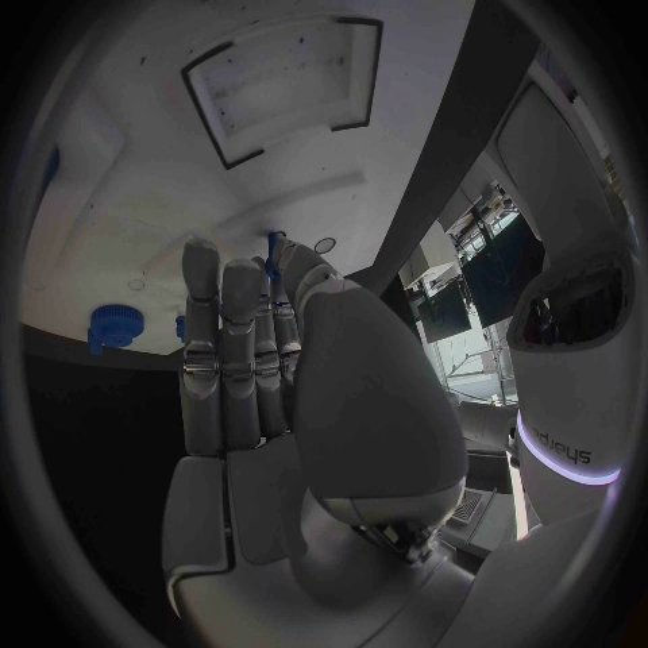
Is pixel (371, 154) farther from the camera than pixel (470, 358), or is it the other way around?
pixel (470, 358)

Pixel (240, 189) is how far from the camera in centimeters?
9.1

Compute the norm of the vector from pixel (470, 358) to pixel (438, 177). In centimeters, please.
412.6

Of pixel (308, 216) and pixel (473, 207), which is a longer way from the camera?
pixel (473, 207)

